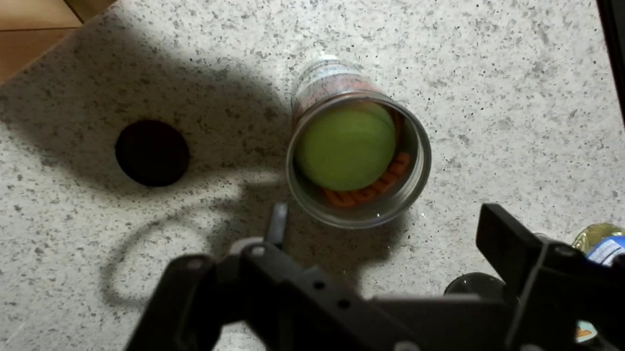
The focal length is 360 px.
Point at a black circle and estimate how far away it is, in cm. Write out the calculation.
Location: (153, 153)
Edge pixels: (133, 180), (171, 126)
Size in pixels = √((171 - 133)² + (180 - 126)²) = 66 px
Real size ≈ 7.7 cm
Distance = focal length × real size / size in pixels = 360 × 7.7 / 66 = 42.0 cm
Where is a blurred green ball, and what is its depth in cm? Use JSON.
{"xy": [346, 146], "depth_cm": 20.0}
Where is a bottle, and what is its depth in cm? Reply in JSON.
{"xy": [608, 249], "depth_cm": 45.2}
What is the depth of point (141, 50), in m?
0.364
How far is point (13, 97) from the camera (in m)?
0.374
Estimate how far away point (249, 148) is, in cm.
41.1
